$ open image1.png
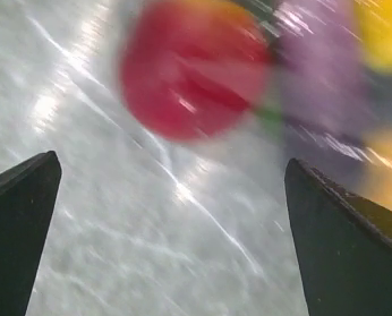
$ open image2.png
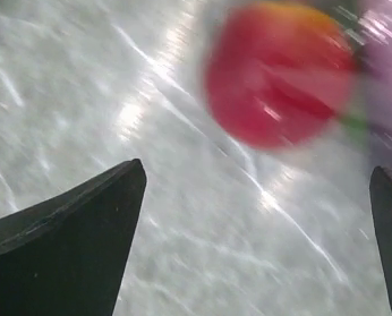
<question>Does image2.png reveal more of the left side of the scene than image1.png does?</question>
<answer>yes</answer>
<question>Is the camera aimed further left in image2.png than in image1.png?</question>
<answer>yes</answer>
